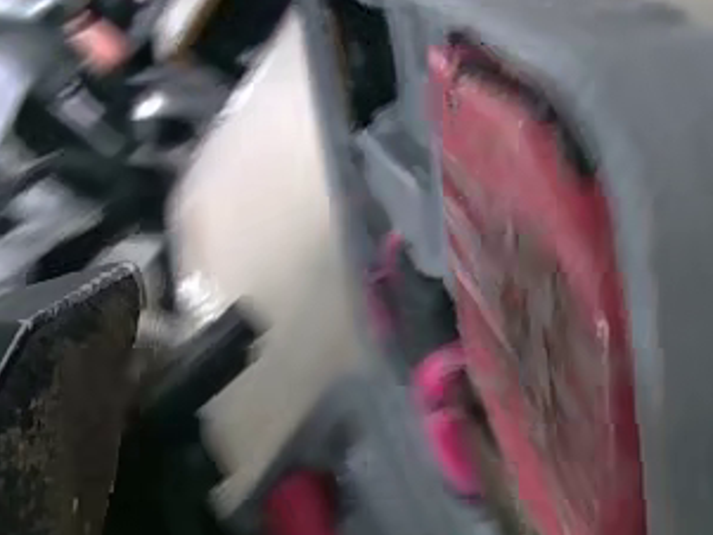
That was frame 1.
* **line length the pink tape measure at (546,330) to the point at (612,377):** 12 millimetres
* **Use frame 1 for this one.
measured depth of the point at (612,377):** 68 millimetres
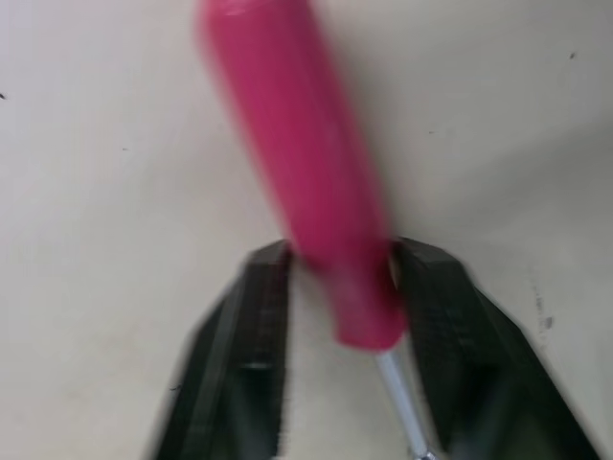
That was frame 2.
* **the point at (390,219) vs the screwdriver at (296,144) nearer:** the screwdriver at (296,144)
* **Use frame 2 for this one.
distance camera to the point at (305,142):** 74 millimetres
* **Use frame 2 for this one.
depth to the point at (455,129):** 89 millimetres
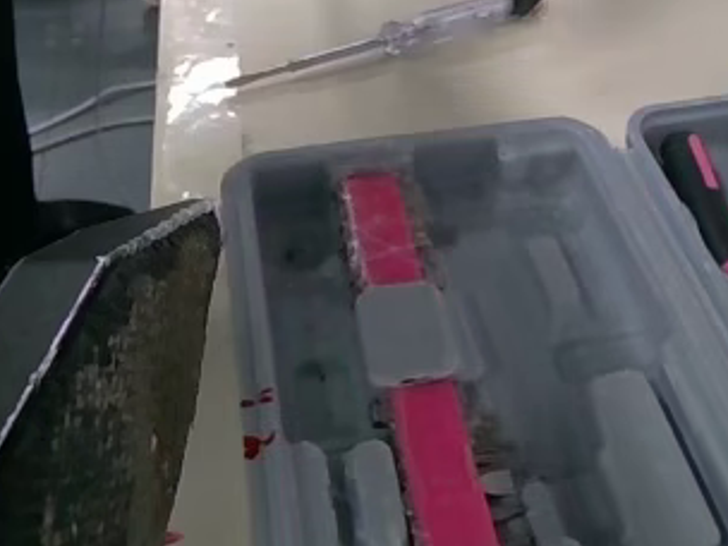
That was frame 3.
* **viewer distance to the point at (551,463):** 224 millimetres
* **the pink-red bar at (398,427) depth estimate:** 225 millimetres
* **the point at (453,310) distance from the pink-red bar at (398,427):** 41 millimetres
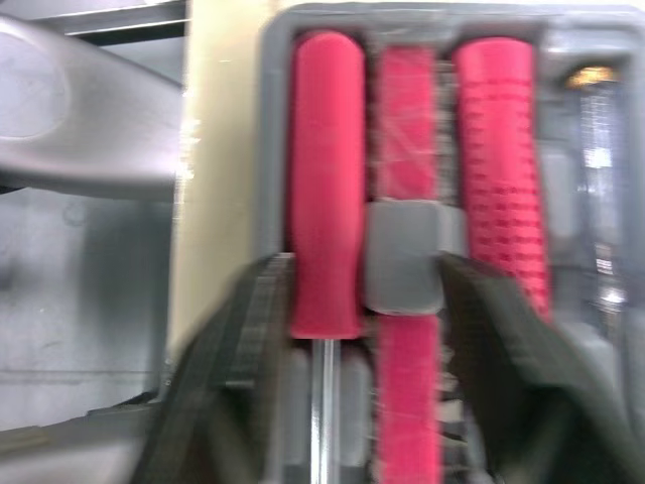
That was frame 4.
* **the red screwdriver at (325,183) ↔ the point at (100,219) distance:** 867 millimetres
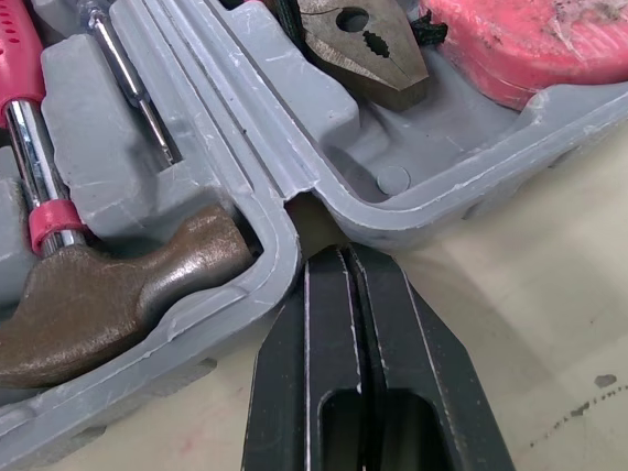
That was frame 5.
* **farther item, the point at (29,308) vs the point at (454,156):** the point at (454,156)
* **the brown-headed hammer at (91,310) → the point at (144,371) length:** 19 millimetres
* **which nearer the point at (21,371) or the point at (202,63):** the point at (21,371)
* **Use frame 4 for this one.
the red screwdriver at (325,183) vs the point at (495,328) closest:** the point at (495,328)
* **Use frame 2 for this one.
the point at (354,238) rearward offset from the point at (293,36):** 21 millimetres
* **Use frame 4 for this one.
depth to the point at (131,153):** 248 millimetres
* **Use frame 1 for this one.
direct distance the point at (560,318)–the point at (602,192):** 13 millimetres
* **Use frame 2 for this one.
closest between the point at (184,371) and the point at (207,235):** the point at (184,371)
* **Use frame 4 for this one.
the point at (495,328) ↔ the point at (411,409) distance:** 49 millimetres
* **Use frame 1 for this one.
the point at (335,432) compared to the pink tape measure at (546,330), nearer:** the pink tape measure at (546,330)
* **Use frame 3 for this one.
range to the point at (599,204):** 271 millimetres
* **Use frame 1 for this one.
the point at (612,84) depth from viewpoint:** 65 millimetres
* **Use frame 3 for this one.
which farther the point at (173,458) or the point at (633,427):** the point at (633,427)
